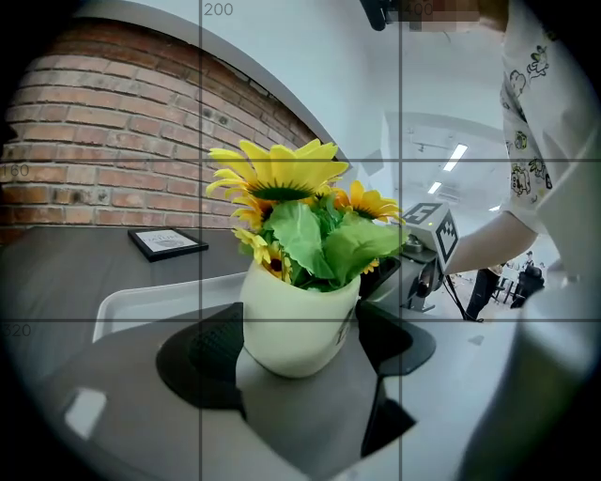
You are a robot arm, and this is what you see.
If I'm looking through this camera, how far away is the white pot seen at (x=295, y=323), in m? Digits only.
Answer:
0.072
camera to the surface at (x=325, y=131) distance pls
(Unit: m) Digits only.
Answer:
0.731
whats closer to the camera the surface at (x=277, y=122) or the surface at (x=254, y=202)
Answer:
surface at (x=254, y=202)
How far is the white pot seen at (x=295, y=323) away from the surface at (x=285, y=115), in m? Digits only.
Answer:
0.901
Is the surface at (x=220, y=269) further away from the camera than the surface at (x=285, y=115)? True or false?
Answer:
False
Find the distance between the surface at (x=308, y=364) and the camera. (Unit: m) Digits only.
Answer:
0.078
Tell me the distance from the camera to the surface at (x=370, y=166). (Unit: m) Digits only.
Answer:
1.247
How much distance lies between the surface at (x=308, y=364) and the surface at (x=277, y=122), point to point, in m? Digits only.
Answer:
0.864
